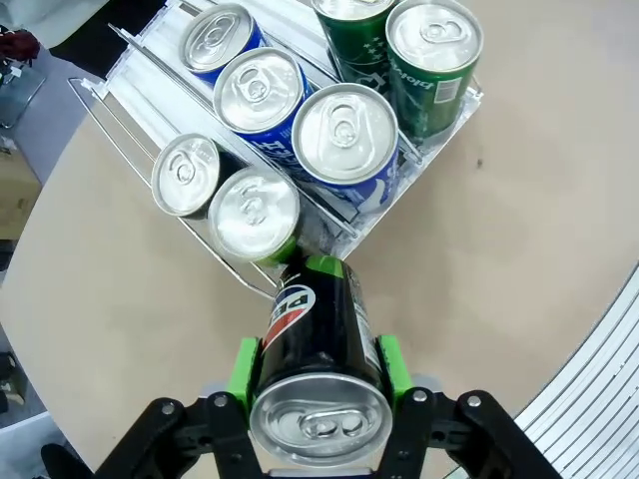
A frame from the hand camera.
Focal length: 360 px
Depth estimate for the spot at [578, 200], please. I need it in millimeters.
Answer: 267 mm
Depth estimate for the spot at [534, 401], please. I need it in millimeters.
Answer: 388 mm
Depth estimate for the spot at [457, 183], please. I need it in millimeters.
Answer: 291 mm
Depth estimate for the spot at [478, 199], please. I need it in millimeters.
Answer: 287 mm
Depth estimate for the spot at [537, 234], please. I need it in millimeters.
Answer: 275 mm
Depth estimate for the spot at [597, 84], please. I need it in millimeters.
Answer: 260 mm
